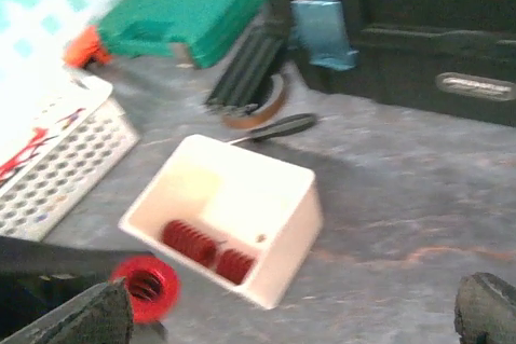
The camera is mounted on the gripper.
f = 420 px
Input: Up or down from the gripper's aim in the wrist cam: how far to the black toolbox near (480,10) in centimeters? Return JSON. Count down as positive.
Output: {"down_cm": -4}
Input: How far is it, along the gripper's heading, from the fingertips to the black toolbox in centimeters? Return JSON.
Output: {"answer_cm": 22}
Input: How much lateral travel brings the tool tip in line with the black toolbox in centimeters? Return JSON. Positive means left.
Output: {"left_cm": -13}
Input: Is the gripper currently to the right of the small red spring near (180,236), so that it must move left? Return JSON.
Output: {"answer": true}
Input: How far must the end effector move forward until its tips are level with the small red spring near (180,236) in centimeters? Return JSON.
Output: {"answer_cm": 24}
